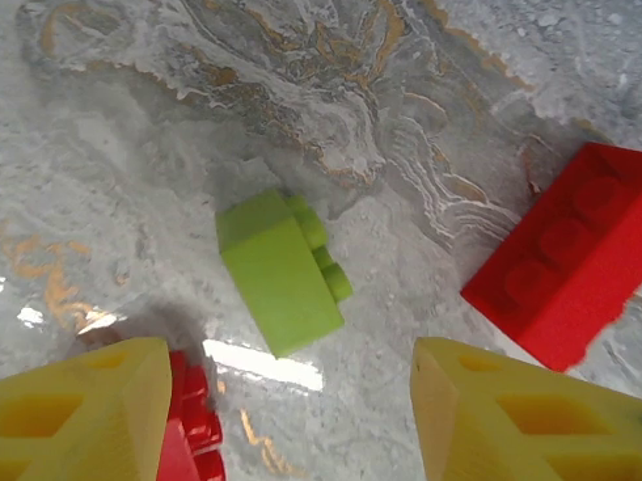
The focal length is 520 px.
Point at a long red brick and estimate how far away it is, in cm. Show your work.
Location: (578, 250)
Edges: (536, 200), (638, 288)
Apparent size = √((638 − 536)² + (288 − 200)²) = 135 px
Physical size ≈ 3.7 cm
Distance from the camera = focal length × physical size / apparent size = 520 × 3.7 / 135 = 14.3 cm
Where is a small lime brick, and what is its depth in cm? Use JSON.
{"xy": [283, 270], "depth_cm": 11.9}
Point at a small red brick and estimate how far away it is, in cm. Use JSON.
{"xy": [188, 421], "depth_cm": 12.7}
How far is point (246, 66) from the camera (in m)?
0.140
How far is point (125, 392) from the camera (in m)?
0.071
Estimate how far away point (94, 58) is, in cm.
13.3
